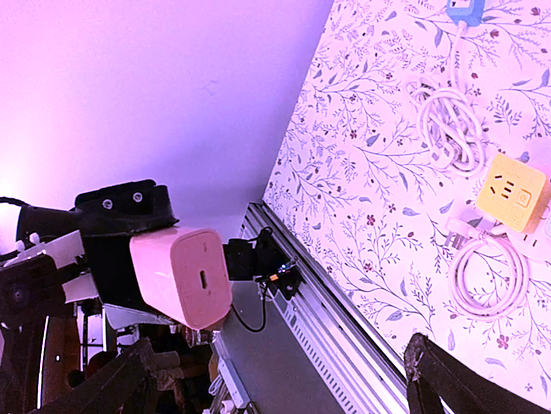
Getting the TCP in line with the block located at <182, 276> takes 38 millimeters to the left and 16 millimeters up.
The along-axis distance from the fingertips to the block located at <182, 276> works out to 26 millimeters.
